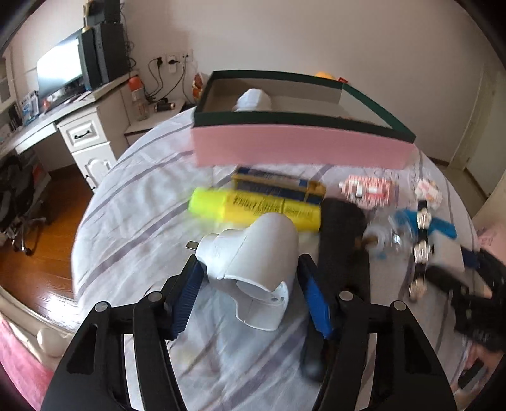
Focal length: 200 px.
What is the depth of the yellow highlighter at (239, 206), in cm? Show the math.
Actual size: about 10.1 cm
Endpoints: (190, 199), (320, 220)
Apparent size = sqrt((320 - 190)^2 + (220 - 199)^2) = 132 px
Depth = focal length * actual size / apparent size = 200 * 10.1 / 132 = 15.3 cm
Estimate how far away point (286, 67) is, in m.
0.993
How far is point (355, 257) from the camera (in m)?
0.116
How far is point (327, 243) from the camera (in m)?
0.128
